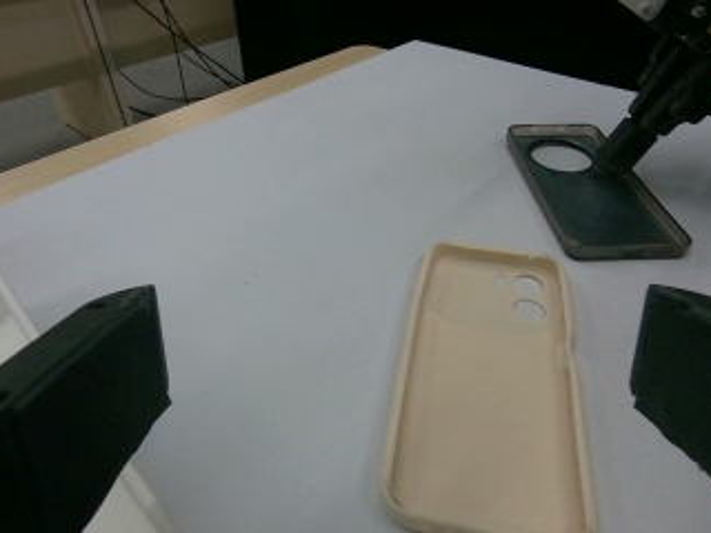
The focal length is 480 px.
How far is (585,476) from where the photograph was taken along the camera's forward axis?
197 mm

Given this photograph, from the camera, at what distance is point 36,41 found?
1331mm

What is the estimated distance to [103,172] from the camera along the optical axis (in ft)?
1.291

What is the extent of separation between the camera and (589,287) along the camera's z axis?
0.956 ft

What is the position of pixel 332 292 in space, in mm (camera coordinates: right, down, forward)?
(-14, 15, 289)

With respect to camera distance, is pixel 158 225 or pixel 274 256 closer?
pixel 274 256

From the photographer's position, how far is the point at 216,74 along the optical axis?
176.6cm

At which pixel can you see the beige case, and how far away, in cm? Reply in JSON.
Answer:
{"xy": [494, 387], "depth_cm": 23.7}

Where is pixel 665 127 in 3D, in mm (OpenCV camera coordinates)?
(212, -95, 324)

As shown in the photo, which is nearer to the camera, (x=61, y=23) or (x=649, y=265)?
(x=649, y=265)

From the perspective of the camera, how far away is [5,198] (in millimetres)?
402

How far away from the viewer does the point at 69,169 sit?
1.424 ft

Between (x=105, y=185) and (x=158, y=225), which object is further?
(x=105, y=185)

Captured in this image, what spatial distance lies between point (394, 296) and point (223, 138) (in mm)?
248

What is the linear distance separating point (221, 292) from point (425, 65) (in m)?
0.406

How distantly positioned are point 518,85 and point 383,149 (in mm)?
200

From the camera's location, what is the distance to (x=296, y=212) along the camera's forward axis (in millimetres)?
352

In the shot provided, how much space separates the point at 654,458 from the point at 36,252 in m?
0.371
